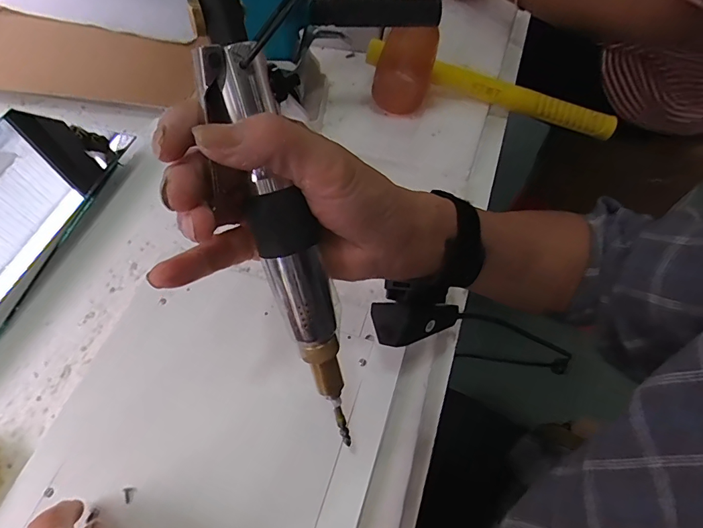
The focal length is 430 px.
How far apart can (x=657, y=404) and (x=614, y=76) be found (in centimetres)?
61.1

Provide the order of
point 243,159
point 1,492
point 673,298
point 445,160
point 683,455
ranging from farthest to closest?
point 445,160 > point 1,492 > point 673,298 > point 683,455 > point 243,159

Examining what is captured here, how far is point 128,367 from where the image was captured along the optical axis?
383 mm

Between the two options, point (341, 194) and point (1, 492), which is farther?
point (1, 492)

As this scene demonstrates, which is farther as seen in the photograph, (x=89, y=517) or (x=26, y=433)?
(x=26, y=433)

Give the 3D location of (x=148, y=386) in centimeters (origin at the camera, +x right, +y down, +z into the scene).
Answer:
(-17.5, 10.6, 37.1)

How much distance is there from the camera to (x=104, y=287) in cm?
42.5

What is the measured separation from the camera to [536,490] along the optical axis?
34.3 cm

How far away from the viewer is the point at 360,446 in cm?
33.0

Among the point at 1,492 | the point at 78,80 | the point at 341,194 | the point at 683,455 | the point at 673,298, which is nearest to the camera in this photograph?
the point at 341,194

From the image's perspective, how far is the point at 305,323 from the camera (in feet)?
0.782

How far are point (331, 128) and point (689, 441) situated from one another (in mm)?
448

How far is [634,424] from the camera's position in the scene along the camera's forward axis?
26.4 cm

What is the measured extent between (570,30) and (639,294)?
0.488 m

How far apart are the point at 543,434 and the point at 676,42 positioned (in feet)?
1.811

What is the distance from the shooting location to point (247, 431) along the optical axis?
347 mm

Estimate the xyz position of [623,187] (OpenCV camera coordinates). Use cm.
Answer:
(53.2, -14.9, 83.8)

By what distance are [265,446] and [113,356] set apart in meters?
0.168

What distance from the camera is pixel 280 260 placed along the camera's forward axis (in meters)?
0.225

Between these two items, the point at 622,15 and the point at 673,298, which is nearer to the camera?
the point at 673,298

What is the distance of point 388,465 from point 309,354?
0.143 meters

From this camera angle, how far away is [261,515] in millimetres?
315

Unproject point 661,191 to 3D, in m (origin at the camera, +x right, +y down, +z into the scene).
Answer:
(0.595, -0.139, 0.825)
